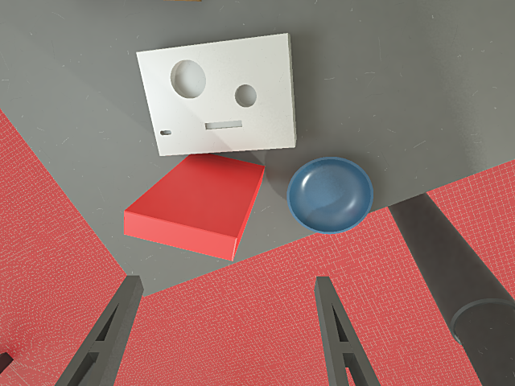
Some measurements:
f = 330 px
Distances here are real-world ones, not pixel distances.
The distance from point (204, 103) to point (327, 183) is 17.0 centimetres.
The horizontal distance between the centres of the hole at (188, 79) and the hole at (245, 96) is 6.2 centimetres.
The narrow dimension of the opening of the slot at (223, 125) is 0.7 centimetres.
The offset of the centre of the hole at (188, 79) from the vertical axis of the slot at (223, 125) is 5.7 centimetres.
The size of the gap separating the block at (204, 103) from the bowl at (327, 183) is 2.6 centimetres.
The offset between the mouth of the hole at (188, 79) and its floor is 1.4 centimetres.
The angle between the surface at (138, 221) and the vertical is 90 deg.
